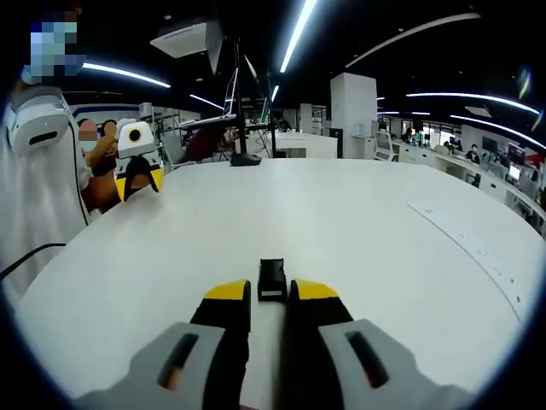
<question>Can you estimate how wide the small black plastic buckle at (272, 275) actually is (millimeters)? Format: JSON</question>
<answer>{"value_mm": 20}</answer>
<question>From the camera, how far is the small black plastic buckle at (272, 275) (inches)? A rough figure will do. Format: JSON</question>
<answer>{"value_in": 5}</answer>
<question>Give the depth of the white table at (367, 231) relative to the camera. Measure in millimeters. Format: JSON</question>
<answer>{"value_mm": 192}</answer>
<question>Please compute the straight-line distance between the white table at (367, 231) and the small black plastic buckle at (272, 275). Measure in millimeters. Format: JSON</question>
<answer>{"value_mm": 132}</answer>
